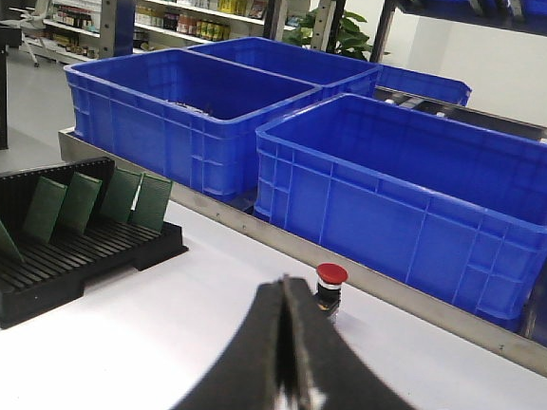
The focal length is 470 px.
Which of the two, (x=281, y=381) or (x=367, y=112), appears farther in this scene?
(x=367, y=112)

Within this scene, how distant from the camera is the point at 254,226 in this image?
2.517 feet

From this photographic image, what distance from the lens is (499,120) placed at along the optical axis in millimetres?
1483

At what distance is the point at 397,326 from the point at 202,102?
74.7 centimetres

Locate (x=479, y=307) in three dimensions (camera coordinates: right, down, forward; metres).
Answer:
(0.261, 0.130, 0.603)

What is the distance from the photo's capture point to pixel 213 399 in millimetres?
69

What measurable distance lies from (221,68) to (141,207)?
1.671 ft

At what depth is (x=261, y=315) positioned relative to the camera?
0.311 feet

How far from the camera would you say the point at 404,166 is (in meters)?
0.901

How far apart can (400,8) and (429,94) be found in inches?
18.69

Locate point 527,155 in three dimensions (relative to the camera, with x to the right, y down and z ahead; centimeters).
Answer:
(42.2, -8.3, 78.0)

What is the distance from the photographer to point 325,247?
0.714 m

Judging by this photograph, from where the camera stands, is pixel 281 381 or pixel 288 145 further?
pixel 288 145

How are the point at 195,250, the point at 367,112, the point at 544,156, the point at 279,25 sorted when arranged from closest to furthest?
the point at 195,250, the point at 544,156, the point at 367,112, the point at 279,25

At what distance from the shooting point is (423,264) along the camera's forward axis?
628 mm

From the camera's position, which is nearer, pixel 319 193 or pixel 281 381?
pixel 281 381

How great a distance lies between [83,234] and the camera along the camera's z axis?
639mm

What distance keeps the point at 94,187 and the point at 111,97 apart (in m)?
0.278

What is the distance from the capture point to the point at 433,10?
2190 millimetres

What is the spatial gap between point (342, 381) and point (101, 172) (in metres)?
0.705

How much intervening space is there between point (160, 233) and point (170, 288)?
0.093 meters

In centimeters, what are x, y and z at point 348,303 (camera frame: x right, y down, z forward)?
(10.3, 13.4, 64.6)

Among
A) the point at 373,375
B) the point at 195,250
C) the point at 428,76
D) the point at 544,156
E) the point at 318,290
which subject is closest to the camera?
the point at 373,375
